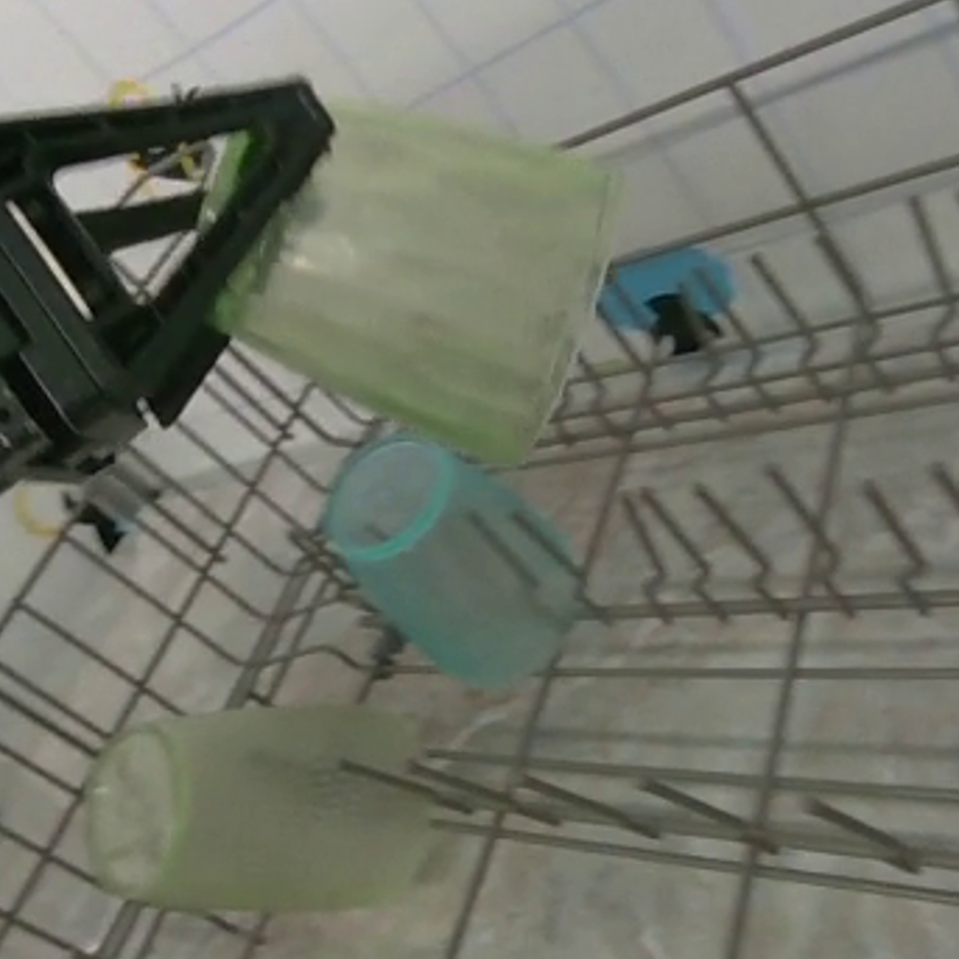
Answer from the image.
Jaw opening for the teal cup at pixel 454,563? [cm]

7.0 centimetres

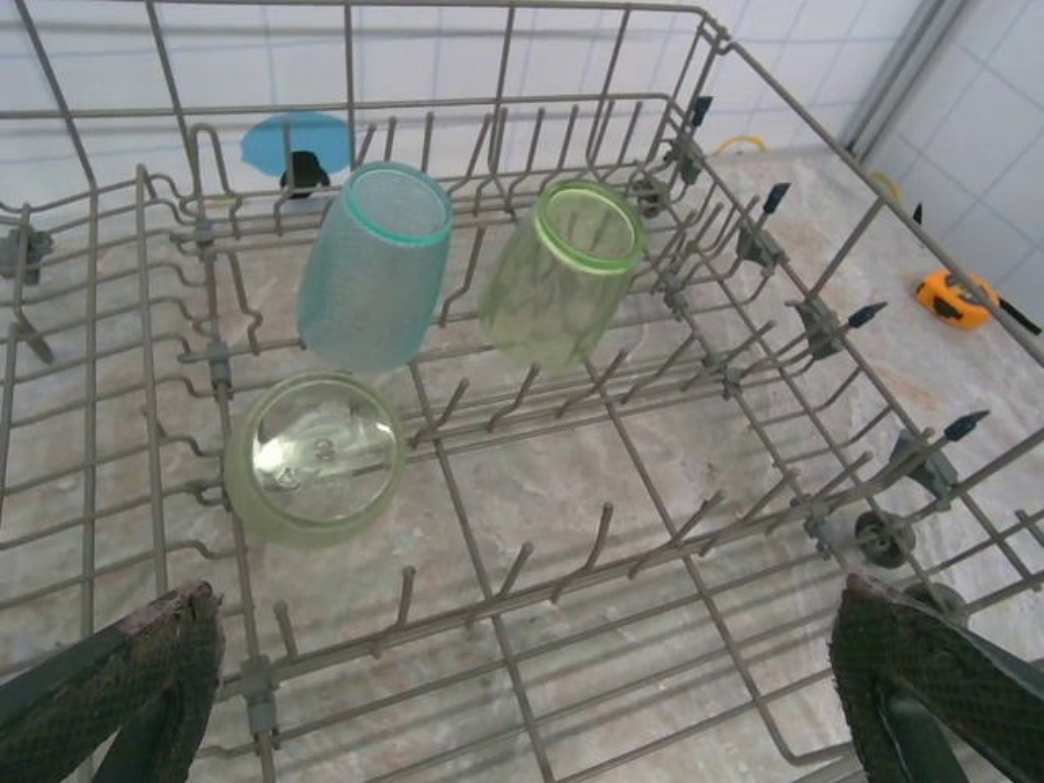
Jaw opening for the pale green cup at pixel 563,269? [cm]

7.2 centimetres

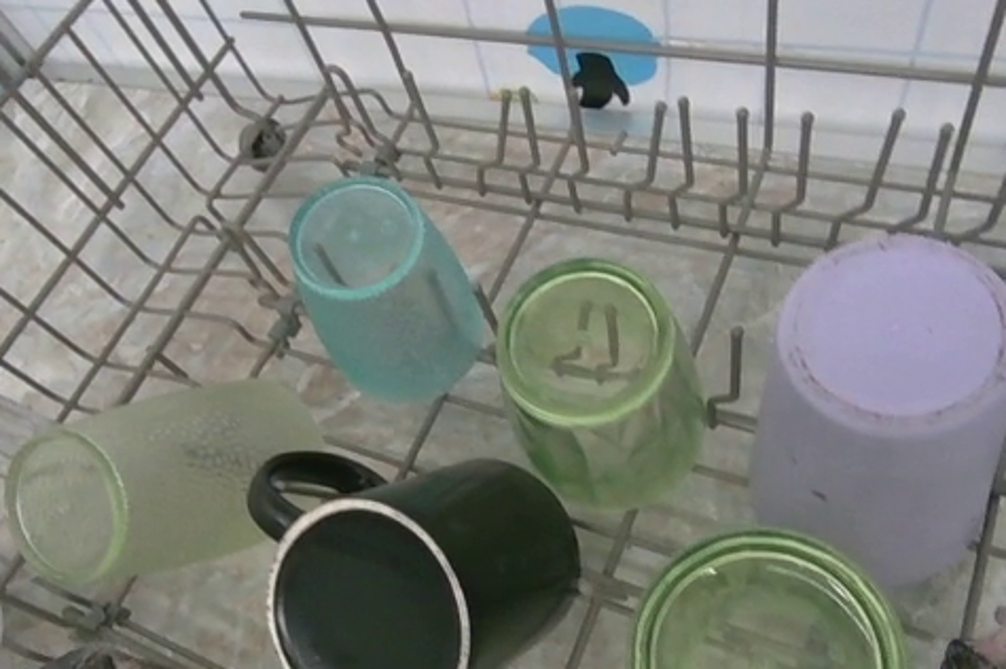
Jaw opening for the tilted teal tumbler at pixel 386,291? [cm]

6.7 centimetres

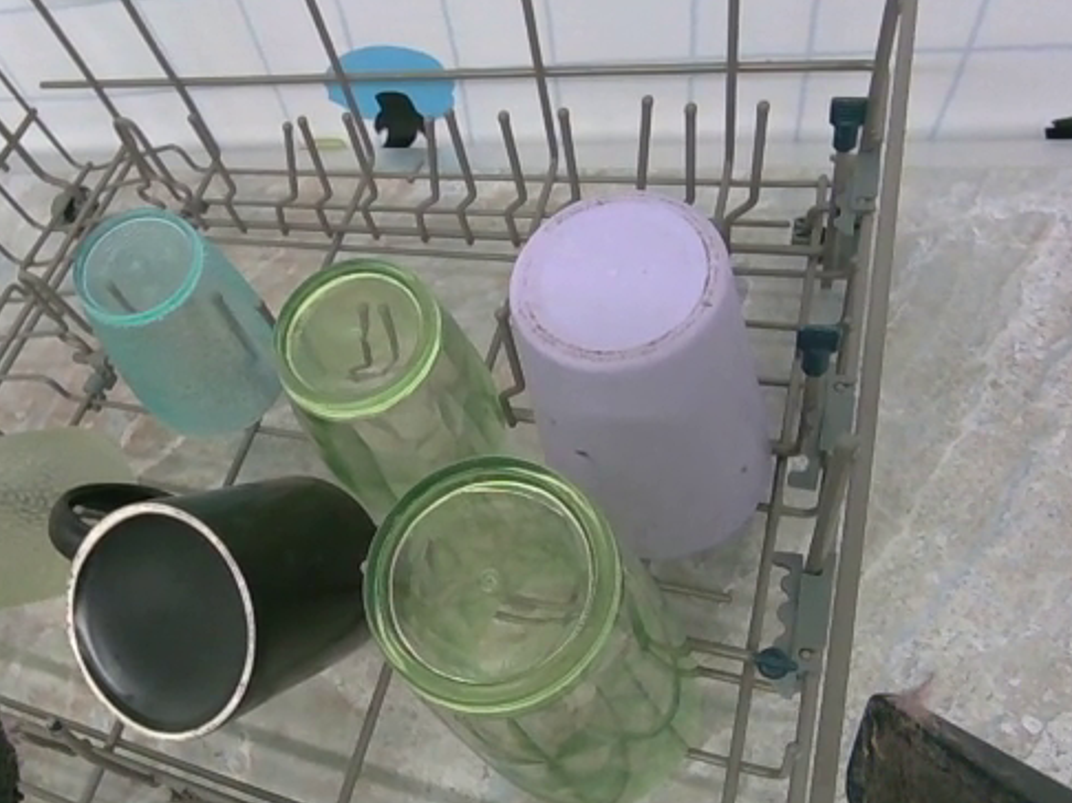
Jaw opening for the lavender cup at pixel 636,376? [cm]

6.5 centimetres

